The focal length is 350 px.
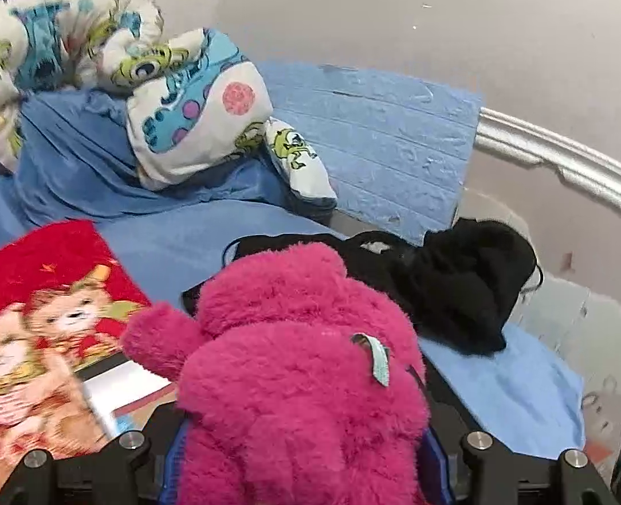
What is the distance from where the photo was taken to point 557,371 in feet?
1.468

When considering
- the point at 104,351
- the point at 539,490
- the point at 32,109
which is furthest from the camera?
the point at 32,109

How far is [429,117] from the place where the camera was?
2.401 ft

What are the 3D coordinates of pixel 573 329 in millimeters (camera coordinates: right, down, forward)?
(580, 156, 598)

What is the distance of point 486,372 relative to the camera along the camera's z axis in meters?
0.429

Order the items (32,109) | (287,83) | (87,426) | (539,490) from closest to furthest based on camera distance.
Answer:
(539,490), (87,426), (32,109), (287,83)

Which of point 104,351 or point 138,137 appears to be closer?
point 104,351

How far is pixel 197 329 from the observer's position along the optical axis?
4.75 inches

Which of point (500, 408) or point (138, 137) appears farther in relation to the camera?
point (138, 137)

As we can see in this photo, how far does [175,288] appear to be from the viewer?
0.492 metres

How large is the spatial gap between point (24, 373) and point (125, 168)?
563 millimetres

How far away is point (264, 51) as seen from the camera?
100.3cm

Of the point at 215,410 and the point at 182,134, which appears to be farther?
the point at 182,134

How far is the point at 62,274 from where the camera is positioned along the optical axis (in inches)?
17.62

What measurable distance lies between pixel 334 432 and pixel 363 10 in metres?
0.983

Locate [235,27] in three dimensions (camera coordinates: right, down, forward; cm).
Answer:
(-26.4, -81.6, 105.7)

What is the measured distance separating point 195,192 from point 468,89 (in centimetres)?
68.4

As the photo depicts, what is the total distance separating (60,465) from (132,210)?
757 mm

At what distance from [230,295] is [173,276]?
453mm

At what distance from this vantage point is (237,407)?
80 mm

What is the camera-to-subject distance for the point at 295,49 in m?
0.927

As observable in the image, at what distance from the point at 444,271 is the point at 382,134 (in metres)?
0.432

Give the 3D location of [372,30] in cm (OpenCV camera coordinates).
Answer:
(16.1, -57.6, 76.5)
